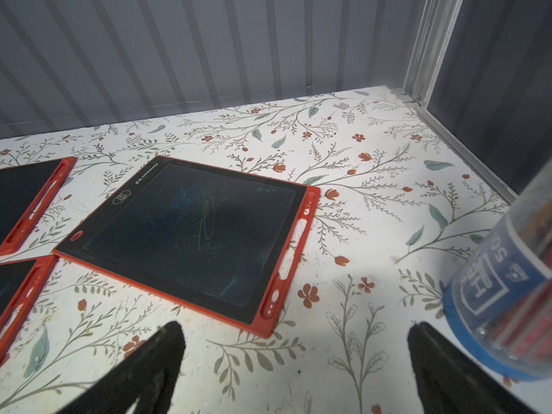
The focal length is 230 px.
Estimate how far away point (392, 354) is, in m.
0.152
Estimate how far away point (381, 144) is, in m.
0.302
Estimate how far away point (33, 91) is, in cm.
36.0
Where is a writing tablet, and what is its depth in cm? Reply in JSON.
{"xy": [194, 230], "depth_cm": 22.2}
